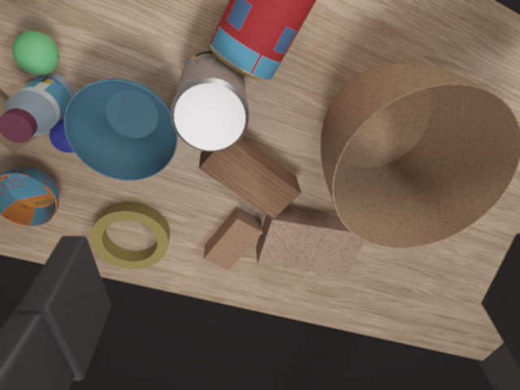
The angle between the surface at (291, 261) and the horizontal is 0°.
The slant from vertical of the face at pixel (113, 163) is 23°.
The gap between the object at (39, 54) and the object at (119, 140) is 1.6 in.
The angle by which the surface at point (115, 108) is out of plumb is 90°.
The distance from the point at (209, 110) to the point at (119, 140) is 6.6 in.
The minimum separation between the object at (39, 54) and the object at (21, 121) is 0.2 in.
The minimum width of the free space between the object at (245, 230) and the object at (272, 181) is 1.3 in.
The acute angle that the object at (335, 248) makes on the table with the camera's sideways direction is 14°.
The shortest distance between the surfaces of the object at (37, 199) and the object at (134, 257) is 1.9 in.
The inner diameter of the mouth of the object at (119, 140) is 4.5 in.
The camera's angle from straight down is 34°.
